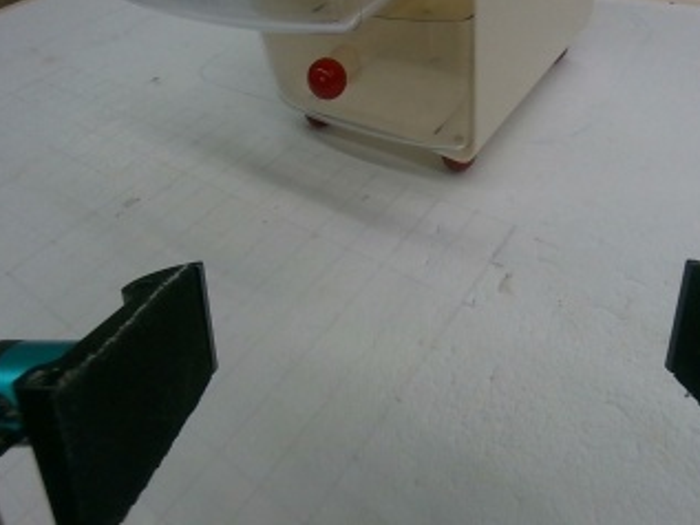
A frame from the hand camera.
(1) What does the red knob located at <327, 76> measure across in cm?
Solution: about 1.6 cm
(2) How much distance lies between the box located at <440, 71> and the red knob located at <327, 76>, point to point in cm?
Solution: about 4.8 cm
